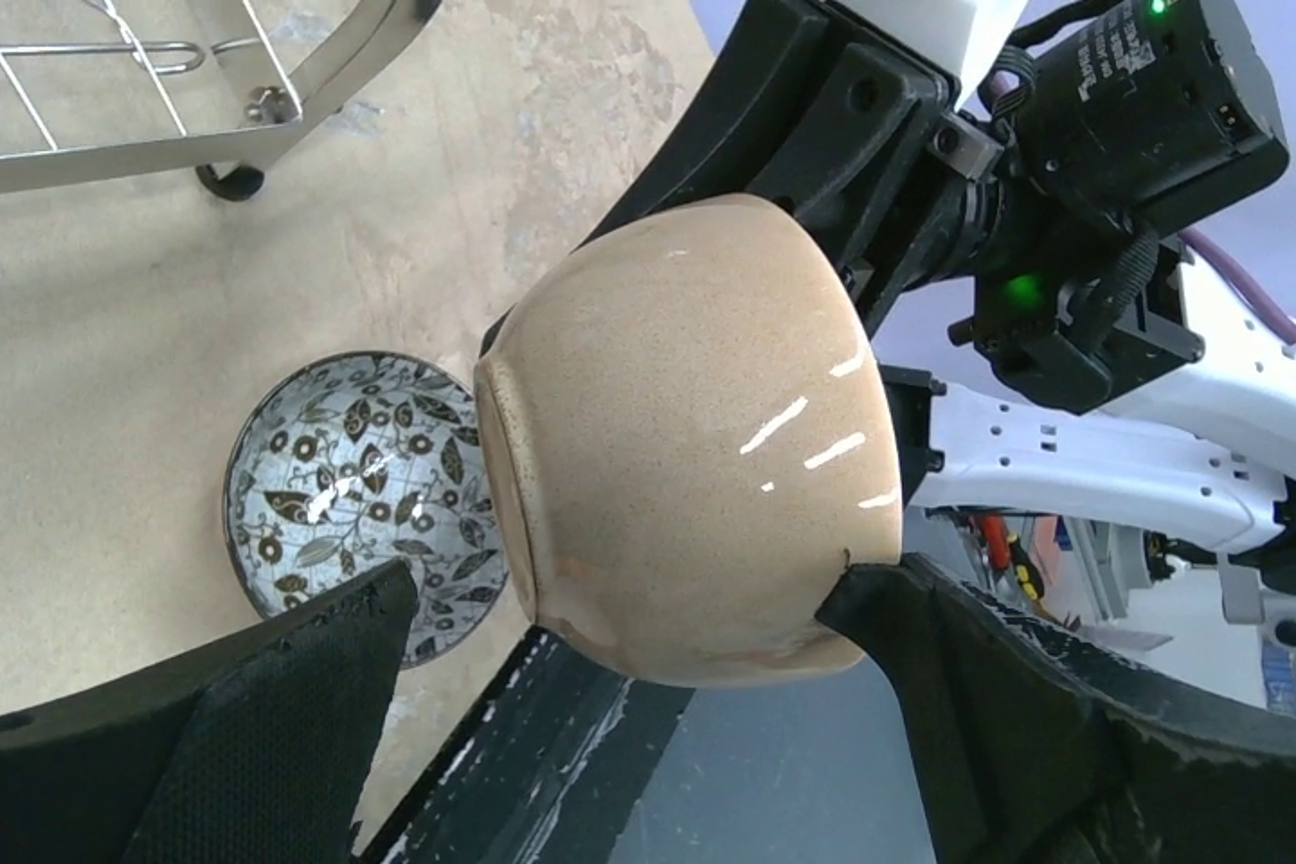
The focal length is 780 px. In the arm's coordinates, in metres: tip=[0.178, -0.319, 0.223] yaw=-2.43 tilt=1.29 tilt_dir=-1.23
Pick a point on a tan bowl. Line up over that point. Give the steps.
Tan bowl: at (690, 454)
Where the gripper would land: (211, 610)
Gap right in the image: about -0.011 m, after correcting for the viewing angle (in raw pixels, the point is right of the landing spot)
Gap up in the image: about 0.018 m
Image right, in the arm's axes = (cos(yaw), sin(yaw)) = (cos(-2.43), sin(-2.43)) = (-0.757, -0.653)
Image up, in the arm's axes = (-sin(yaw), cos(yaw)) = (0.653, -0.757)
Move = gap right * image right + gap up * image up = -0.011 * (-0.757, -0.653) + 0.018 * (0.653, -0.757) = (0.020, -0.006) m
Target = tip + move = (0.178, -0.319) + (0.020, -0.006) = (0.198, -0.325) m
Length of the move = sqrt(0.020^2 + (-0.006)^2) = 0.021 m
Lined up to begin with (within 0.02 m)? 0.021 >= 0.02, so no
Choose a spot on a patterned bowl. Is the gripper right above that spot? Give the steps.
Patterned bowl: at (355, 494)
Where the gripper would land: (211, 610)
Gap right in the image: about 0.046 m
Gap up in the image: about 0.050 m
Image right, in the arm's axes = (cos(yaw), sin(yaw)) = (cos(-2.43), sin(-2.43)) = (-0.757, -0.653)
Image up, in the arm's axes = (-sin(yaw), cos(yaw)) = (0.653, -0.757)
Move = gap right * image right + gap up * image up = 0.046 * (-0.757, -0.653) + 0.050 * (0.653, -0.757) = (-0.002, -0.068) m
Target = tip + move = (0.178, -0.319) + (-0.002, -0.068) = (0.176, -0.387) m
Length of the move = sqrt((-0.002)^2 + (-0.068)^2) = 0.068 m
Lined up (within 0.02 m)? 0.068 >= 0.02, so no
